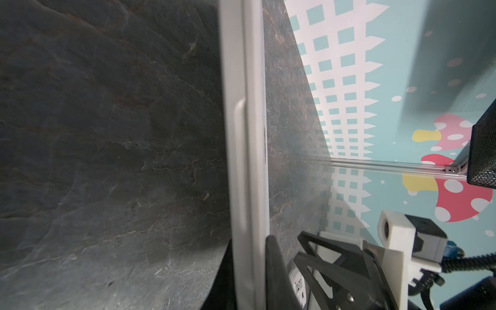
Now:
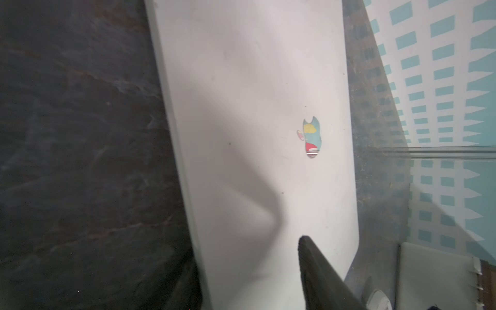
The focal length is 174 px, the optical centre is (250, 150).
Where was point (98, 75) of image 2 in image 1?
[114, 140]
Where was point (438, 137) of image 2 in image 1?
[349, 152]
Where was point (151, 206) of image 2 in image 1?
[141, 219]
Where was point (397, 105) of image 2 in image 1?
[323, 126]
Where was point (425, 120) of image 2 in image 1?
[342, 139]
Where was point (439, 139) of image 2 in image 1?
[350, 154]
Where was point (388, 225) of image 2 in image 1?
[309, 219]
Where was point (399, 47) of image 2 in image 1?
[324, 87]
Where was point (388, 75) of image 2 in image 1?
[317, 105]
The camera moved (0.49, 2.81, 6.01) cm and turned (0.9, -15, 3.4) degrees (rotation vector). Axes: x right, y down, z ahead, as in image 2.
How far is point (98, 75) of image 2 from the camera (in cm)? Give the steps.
In image 1: (114, 140)
Lens distortion: small
Without the rotation = (114, 140) rotated by (-0.9, 15, -3.4) degrees = (176, 150)
Parallax in x = 176 - 98 = 78 px
Pixels from centre = 176 - 250 = -74 px
Depth = (focal length * move right - pixels from centre * move ahead) / parallax = (174 * 0.49 - (-74) * 6.01) / 78 = (85.26 - (-444.74)) / 78 = 530 / 78 = 6.8 cm
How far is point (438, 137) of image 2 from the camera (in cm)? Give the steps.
In image 1: (349, 152)
Lens distortion: small
Without the rotation = (349, 152) rotated by (-0.9, 15, -3.4) degrees = (422, 147)
Parallax in x = 422 - 438 = -16 px
Pixels from centre = 422 - 250 = 172 px
Depth = (focal length * move right - pixels from centre * move ahead) / parallax = (174 * 0.49 - 172 * 6.01) / (-16) = (85.26 - 1033.72) / (-16) = -948.46 / (-16) = 59.3 cm
